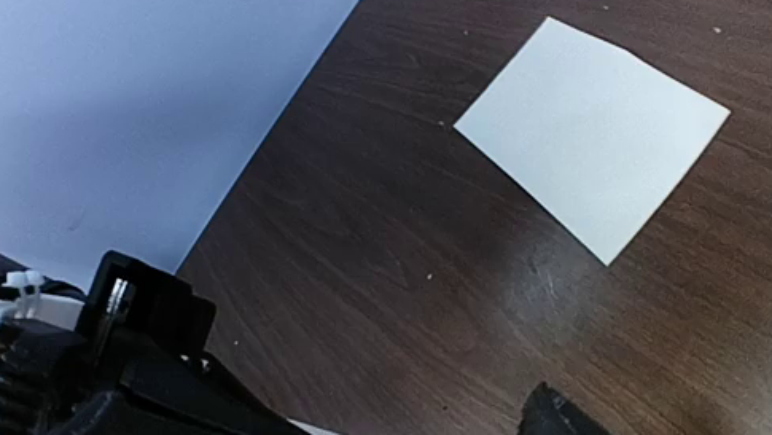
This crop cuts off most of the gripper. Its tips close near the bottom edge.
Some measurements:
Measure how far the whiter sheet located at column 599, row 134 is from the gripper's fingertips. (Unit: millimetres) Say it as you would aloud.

three hundred fifty-seven millimetres

